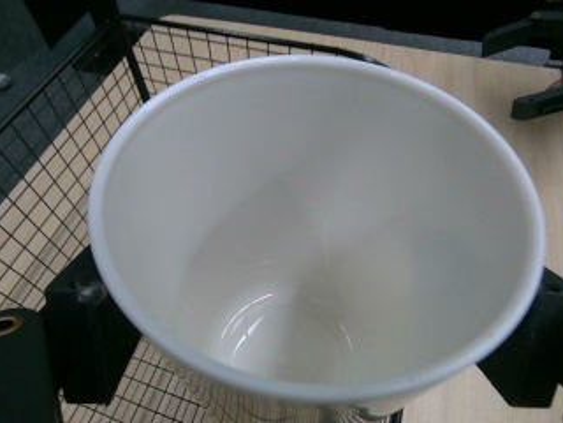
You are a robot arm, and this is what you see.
Query: the depth at the spot at pixel (x=85, y=161)?
[1] 188 millimeters [2] 376 millimeters
Result: 2
Query: Can you tell how far the spot at pixel (x=247, y=198) is from the camera?
[1] 98 millimeters [2] 177 millimeters [3] 54 millimeters [4] 29 millimeters
Result: 1
Query: Measure the straight-line distance from the spot at pixel (x=400, y=386) to the spot at pixel (x=85, y=161).
[1] 1331 millimeters [2] 403 millimeters [3] 732 millimeters [4] 221 millimeters
Result: 2
Query: Which is closer to the camera if you compare the spot at pixel (x=400, y=386) and the spot at pixel (x=183, y=20)?
[1] the spot at pixel (x=400, y=386) [2] the spot at pixel (x=183, y=20)
Result: 1
Query: For this image, determine the depth of the spot at pixel (x=505, y=388).
[1] 16 millimeters [2] 153 millimeters [3] 34 millimeters [4] 72 millimeters
Result: 4
Query: Estimate how far from the lens the spot at pixel (x=458, y=267) is.
[1] 7 millimeters [2] 74 millimeters [3] 16 millimeters [4] 34 millimeters
Result: 2
Query: How far is the spot at pixel (x=458, y=267) to the spot at pixel (x=505, y=388)?
[1] 7 millimeters [2] 23 millimeters [3] 4 millimeters [4] 12 millimeters
Result: 2
Query: Is the spot at pixel (x=197, y=164) in excess of 200 millimeters from the lens?
[1] No [2] Yes
Result: 1
